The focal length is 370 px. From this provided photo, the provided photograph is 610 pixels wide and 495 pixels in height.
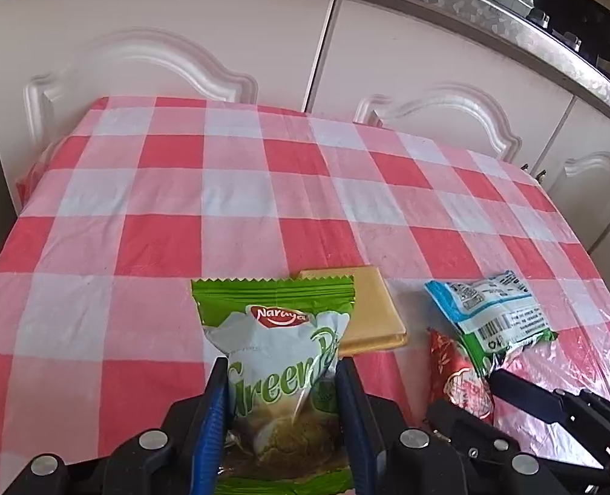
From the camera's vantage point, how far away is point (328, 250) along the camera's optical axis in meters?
0.262

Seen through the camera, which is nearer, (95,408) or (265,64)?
(95,408)

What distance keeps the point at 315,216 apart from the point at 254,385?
7.80 inches

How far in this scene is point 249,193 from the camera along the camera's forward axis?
0.286 metres

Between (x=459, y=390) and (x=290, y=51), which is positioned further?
(x=290, y=51)

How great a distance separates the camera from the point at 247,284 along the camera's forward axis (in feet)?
0.395

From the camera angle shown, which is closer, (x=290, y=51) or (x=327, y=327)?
(x=327, y=327)

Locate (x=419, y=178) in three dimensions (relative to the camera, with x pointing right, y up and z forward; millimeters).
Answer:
(119, 72, 369)

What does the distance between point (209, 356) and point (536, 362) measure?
236mm

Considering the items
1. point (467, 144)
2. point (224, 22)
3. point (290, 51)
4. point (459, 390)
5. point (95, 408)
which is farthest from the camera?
point (467, 144)

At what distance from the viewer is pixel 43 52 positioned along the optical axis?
0.954 feet

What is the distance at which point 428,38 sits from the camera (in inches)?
14.59

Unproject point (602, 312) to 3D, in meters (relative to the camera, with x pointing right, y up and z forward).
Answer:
(0.324, -0.062, 0.304)

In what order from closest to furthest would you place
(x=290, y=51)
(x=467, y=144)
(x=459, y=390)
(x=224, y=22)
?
(x=459, y=390) → (x=224, y=22) → (x=290, y=51) → (x=467, y=144)

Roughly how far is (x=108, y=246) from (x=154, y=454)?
186 mm

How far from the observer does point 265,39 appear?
1.153 feet

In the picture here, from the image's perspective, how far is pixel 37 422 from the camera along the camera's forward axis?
133 mm

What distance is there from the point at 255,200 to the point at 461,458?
23.9cm

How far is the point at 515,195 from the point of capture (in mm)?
414

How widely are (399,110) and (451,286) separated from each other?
27.7 cm

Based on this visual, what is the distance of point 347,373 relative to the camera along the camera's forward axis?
106 mm

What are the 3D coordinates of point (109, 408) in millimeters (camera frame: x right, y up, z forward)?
(-95, -78, 151)

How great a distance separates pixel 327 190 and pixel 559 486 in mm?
280
